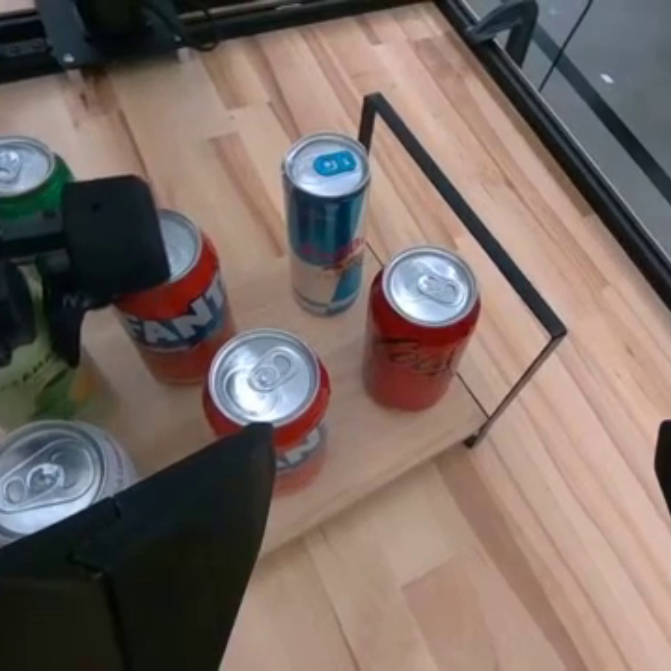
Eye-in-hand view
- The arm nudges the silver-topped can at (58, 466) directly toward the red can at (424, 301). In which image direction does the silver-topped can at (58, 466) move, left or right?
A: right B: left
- A: right
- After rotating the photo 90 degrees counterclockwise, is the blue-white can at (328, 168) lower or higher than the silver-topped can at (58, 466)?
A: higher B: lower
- A: higher
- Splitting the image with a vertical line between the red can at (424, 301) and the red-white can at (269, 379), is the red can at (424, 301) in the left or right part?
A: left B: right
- B: right
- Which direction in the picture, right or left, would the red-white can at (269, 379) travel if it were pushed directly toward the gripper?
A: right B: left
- A: right
